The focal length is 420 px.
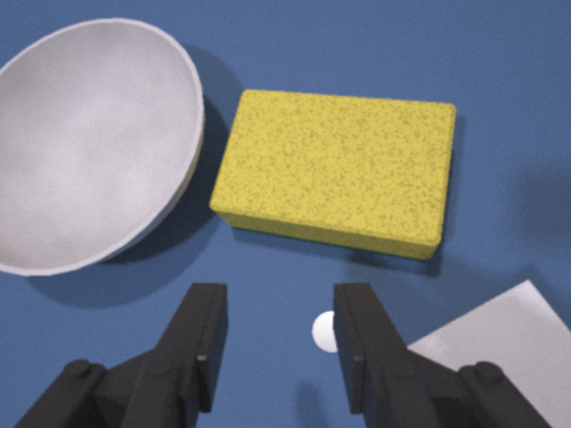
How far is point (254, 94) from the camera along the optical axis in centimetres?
23.3

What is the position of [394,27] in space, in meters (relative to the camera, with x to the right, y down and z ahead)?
(0.071, -0.122, 0.274)

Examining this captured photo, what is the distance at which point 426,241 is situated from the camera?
190 mm

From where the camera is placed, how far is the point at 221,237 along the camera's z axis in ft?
0.821

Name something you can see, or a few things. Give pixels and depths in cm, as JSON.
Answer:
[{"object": "sponge", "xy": [339, 171], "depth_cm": 20.8}, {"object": "coin", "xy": [325, 332], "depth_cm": 22.0}, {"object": "cube", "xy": [524, 356], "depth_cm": 14.6}, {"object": "bowl", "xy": [76, 148], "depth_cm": 28.9}]

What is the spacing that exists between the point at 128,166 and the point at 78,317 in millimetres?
99

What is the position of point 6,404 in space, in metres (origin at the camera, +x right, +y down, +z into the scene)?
(-0.162, 0.111, 0.243)

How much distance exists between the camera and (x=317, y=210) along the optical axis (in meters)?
0.204

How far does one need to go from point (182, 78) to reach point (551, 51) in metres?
0.217

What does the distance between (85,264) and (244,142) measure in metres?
0.102

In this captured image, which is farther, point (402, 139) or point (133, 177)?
point (133, 177)

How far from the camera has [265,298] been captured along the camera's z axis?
0.233m

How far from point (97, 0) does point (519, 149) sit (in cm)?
33.4

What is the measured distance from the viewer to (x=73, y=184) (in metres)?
0.279

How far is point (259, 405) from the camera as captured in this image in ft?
0.710

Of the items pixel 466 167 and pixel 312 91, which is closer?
pixel 466 167

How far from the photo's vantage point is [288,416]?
212 millimetres

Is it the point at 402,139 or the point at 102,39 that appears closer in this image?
the point at 402,139
